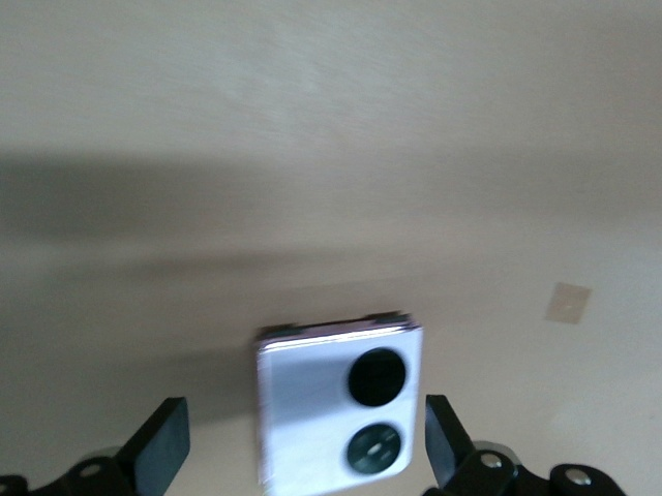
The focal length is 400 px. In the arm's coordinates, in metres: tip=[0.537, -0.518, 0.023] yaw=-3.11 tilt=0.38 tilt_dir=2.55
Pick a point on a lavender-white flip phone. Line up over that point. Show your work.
Lavender-white flip phone: pixel (341, 408)
Spot straight below the gripper: (299, 381)
Gap right in the image ≈ 0.018 m
Gap up in the image ≈ -0.020 m
Image right, in the arm's axes = (cos(yaw), sin(yaw)) = (cos(-3.11), sin(-3.11)) = (-1.000, -0.032)
Image up, in the arm's axes = (-sin(yaw), cos(yaw)) = (0.032, -1.000)
Move = gap right * image right + gap up * image up = 0.018 * (-1.000, -0.032) + (-0.020) * (0.032, -1.000) = (-0.019, 0.019) m
Goal = tip + move = (0.537, -0.518) + (-0.019, 0.019) = (0.518, -0.499) m
Distance to move = sqrt((-0.019)^2 + 0.019^2) = 0.027 m
Lined up to begin with (within 0.02 m)? 0.027 >= 0.02, so no
